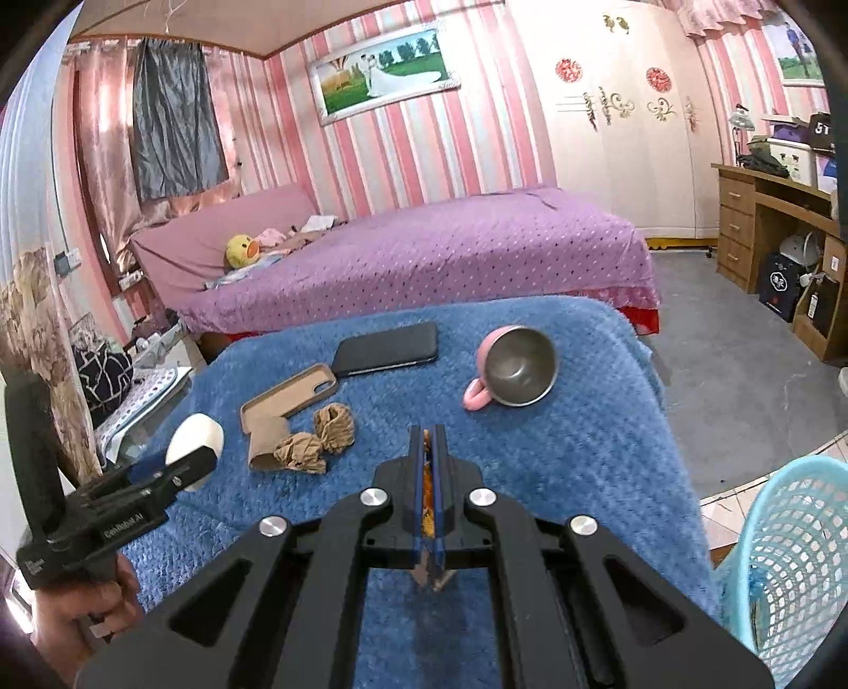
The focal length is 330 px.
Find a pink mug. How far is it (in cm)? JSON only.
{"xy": [517, 357], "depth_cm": 32.3}
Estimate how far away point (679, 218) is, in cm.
178.0
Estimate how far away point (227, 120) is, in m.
1.611
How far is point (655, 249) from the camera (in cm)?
194.7
